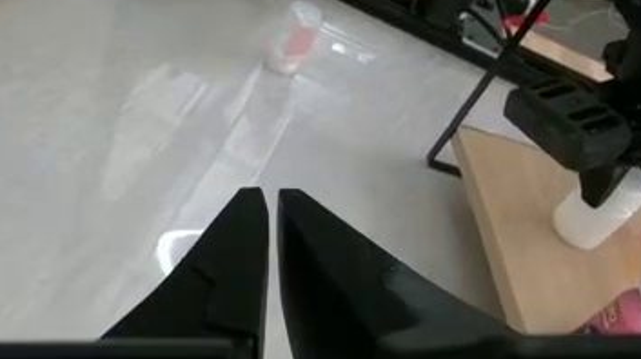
The estimated depth of the pinkish bottle @ [289, 42] from the camera is 52.0 centimeters.
The estimated depth of point [15, 118] from the camera is 38.0 centimeters.
From the viewpoint of this photo, point [162, 116] is 43.9 centimeters away.
The nearer to the camera, of point [422, 4] and point [632, 78], is point [632, 78].
Comparing how far point [86, 8] and point [340, 51] are from the camera, the farther is point [340, 51].
